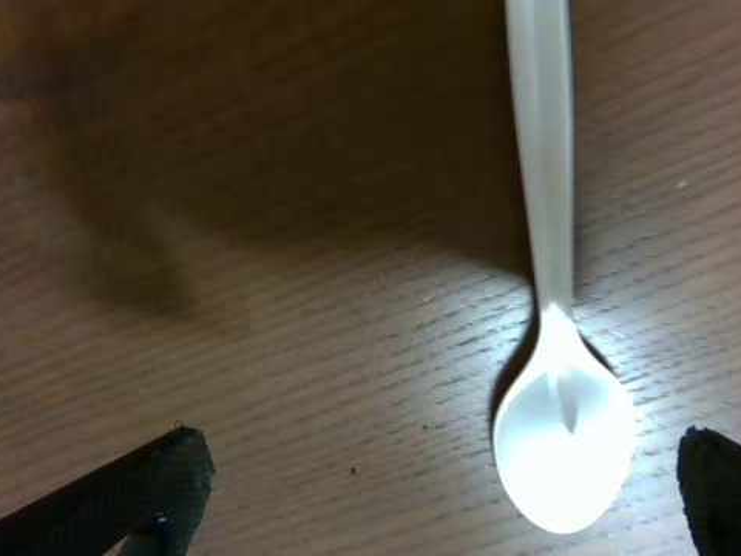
Given the gripper's current pointing direction, how far ahead of the fingertips is the white utensil handle located at (x=530, y=30)?
Options: 4.3 cm | 2.8 cm | 1.8 cm | 1.2 cm

4.3 cm

Which way is the white utensil handle located at (x=530, y=30), left or right of the gripper jaws?
Options: left | right

right

